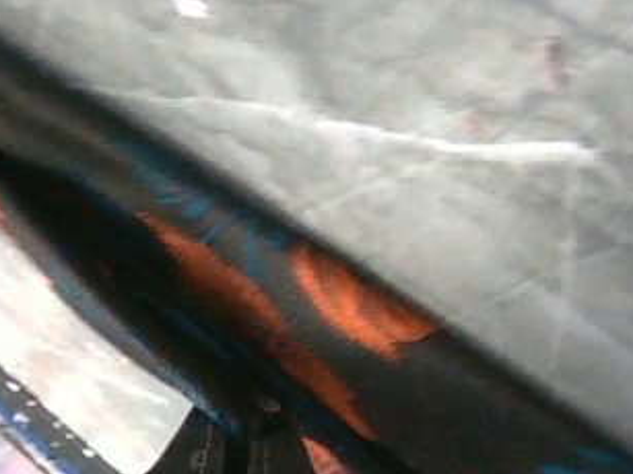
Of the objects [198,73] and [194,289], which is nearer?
[198,73]

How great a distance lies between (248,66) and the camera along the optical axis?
0.099m

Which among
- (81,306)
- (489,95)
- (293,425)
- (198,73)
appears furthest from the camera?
(81,306)

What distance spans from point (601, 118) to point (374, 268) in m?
0.043

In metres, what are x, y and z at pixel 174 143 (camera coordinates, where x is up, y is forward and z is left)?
(0.013, 0.122, 0.019)

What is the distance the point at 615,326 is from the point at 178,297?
0.237 feet

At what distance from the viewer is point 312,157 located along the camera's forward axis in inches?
4.07

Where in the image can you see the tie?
[357,330]

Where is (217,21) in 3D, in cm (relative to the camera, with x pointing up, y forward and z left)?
(2.3, 9.7, 1.1)

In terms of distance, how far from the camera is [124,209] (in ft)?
0.431

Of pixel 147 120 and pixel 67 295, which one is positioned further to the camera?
pixel 67 295

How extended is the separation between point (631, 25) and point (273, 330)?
0.072 meters

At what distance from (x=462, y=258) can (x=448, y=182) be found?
1.1cm

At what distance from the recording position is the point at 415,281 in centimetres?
10.6

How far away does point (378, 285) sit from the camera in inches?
4.42

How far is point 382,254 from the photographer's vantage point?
10.7 cm

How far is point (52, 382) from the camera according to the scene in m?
0.290

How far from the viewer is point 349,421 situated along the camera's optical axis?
0.416 feet
